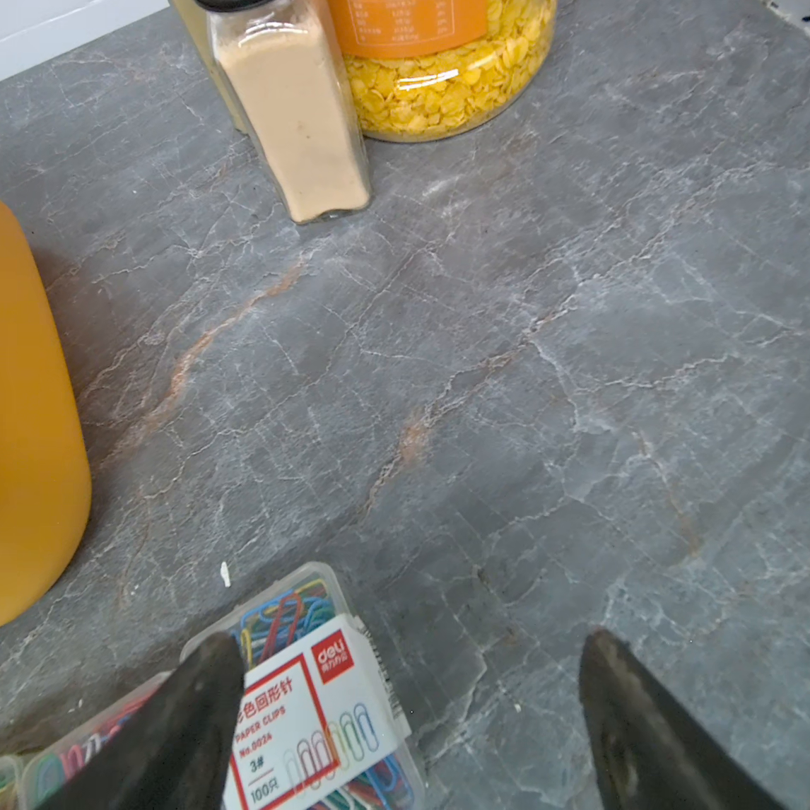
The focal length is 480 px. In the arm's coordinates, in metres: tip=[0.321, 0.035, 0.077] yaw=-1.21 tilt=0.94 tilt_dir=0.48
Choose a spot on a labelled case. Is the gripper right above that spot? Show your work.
Labelled case: pixel (326, 702)
Going straight down, the gripper lands at: (445, 651)
Error right in the picture ≈ -0.031 m
Error up in the picture ≈ -0.012 m
Picture right, in the arm's axes = (cos(yaw), sin(yaw)) = (cos(-1.21), sin(-1.21)) = (0.353, -0.936)
Picture up, in the arm's axes = (-sin(yaw), cos(yaw)) = (0.936, 0.353)
Move = error right × picture right + error up × picture up = -0.031 × (0.353, -0.936) + (-0.012) × (0.936, 0.353) = (-0.022, 0.025) m
Target = tip + move = (0.321, 0.035) + (-0.022, 0.025) = (0.299, 0.060) m
Length of the move = √((-0.022)² + 0.025²) = 0.033 m
Lined up (within 0.02 m)? 0.033 ≥ 0.02, so no
